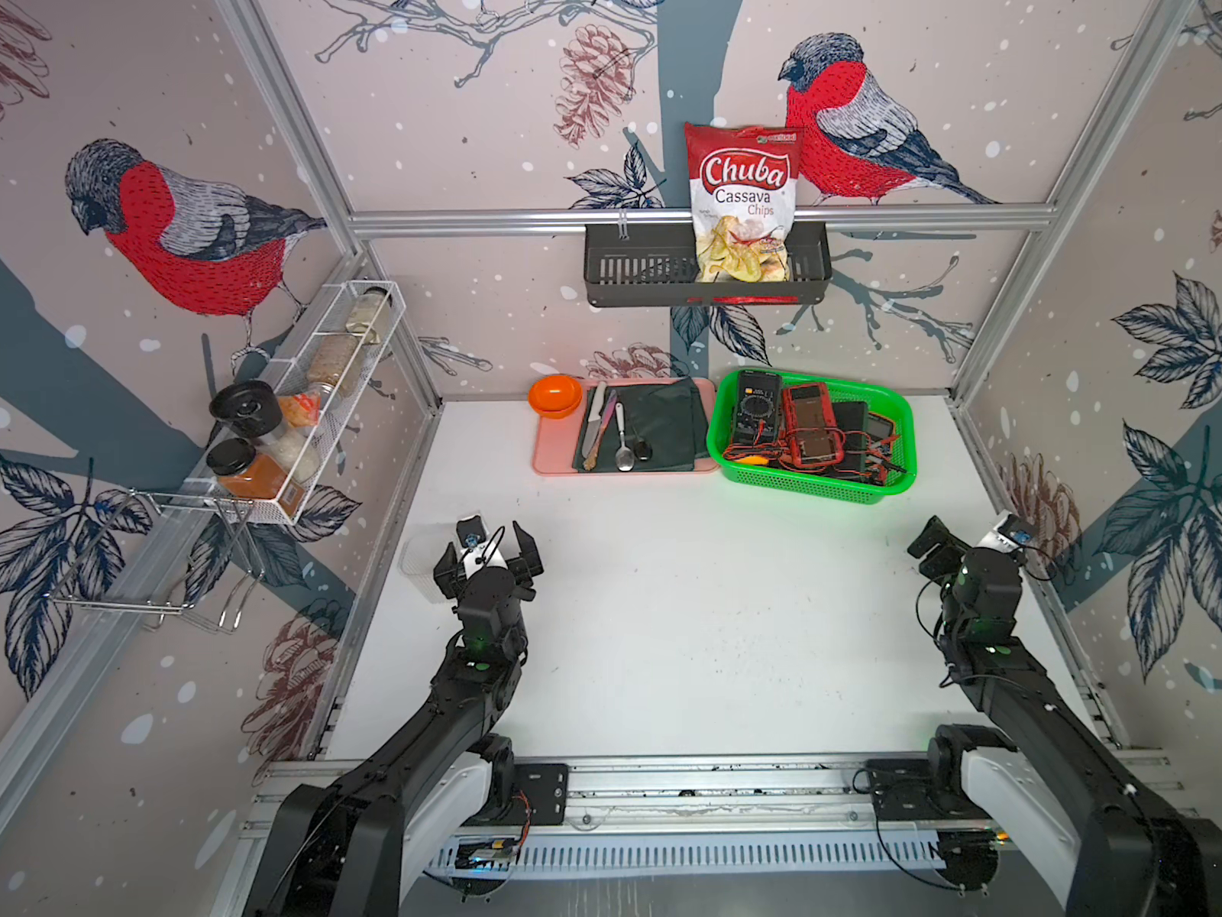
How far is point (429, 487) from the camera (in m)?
1.087
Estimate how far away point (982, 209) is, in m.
0.963
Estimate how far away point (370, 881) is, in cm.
40.2
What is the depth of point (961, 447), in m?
1.148
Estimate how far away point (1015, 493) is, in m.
1.102
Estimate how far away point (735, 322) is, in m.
1.172
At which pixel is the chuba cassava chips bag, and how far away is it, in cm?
(741, 181), 82.8 cm
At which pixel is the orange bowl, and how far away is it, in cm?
(551, 396), 117.9 cm
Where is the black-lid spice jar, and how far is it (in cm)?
(250, 409), 62.7 cm
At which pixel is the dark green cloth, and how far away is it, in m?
(667, 415), 1.183 m
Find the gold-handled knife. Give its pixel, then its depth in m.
(594, 426), 1.173 m
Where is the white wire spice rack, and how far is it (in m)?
(269, 458), 0.635 m
